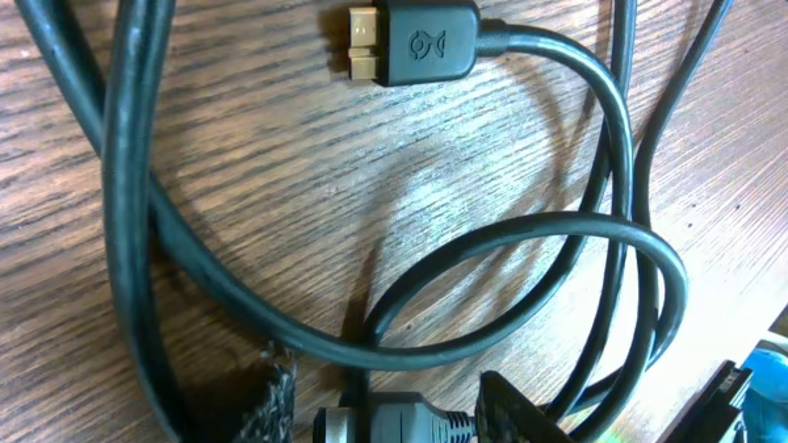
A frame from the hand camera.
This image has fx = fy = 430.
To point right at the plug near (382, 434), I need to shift 0.0 centimetres left and 0.7 centimetres down.
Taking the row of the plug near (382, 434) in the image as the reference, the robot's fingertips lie above it.
